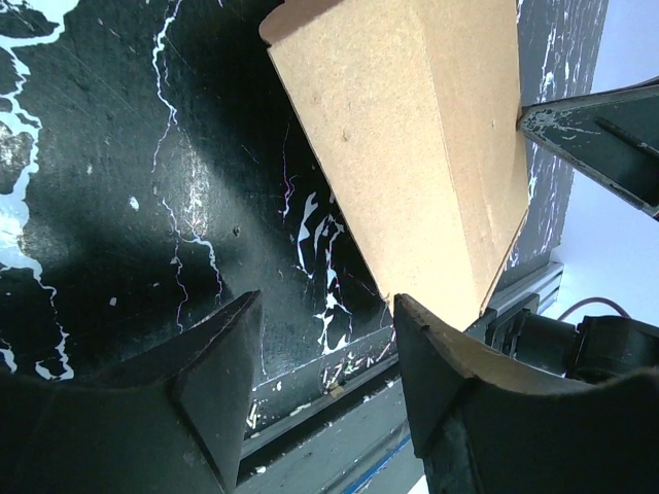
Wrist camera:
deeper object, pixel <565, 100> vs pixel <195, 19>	Pixel <565, 100>
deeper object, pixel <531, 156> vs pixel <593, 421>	Pixel <531, 156>
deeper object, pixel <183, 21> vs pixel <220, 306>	Pixel <220, 306>
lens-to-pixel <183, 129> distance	5.0 in
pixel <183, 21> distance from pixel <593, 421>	5.4 in
